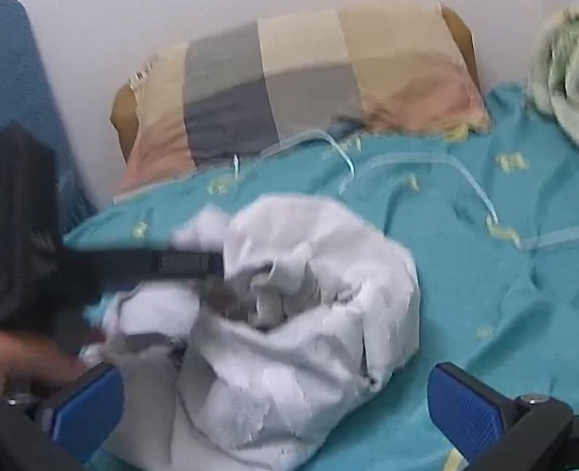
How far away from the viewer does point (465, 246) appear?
54.2 centimetres

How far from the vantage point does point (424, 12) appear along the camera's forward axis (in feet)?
3.681

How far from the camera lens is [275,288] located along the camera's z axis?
1.077 feet

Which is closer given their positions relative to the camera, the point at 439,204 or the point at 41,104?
the point at 439,204

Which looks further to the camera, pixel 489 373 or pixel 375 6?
pixel 375 6

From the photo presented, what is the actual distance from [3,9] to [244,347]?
1.352 meters

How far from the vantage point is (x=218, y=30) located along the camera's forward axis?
126.1cm

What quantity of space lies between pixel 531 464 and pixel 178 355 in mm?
302

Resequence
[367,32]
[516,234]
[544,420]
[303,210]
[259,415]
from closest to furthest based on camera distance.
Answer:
[544,420] → [259,415] → [303,210] → [516,234] → [367,32]

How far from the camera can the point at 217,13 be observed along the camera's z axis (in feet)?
4.086

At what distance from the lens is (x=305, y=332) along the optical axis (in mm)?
308

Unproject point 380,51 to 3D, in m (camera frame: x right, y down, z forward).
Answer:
(0.186, -0.372, 1.040)

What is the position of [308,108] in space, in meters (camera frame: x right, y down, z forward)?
(0.036, -0.242, 1.008)

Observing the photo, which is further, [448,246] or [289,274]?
[448,246]

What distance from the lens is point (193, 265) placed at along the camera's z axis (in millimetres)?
296

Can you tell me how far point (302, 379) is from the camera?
306 mm

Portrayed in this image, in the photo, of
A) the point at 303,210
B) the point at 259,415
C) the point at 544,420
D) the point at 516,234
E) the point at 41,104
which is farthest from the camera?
the point at 41,104

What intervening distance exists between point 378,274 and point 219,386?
0.124 metres

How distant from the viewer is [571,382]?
323 millimetres

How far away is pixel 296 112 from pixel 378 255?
0.686 meters

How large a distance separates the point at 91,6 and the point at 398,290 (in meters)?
1.236

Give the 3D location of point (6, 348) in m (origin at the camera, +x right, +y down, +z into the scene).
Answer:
(-0.129, 0.051, 0.218)

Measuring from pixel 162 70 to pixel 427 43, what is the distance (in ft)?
1.905
